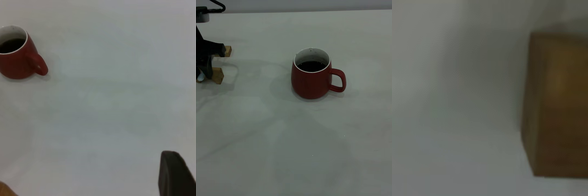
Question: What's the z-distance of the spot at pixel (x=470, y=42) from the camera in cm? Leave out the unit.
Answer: 15.7

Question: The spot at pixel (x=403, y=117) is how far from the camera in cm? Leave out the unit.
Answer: 16.2

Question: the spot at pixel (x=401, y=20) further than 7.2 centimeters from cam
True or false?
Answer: true

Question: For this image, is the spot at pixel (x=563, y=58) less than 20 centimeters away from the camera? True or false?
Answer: true

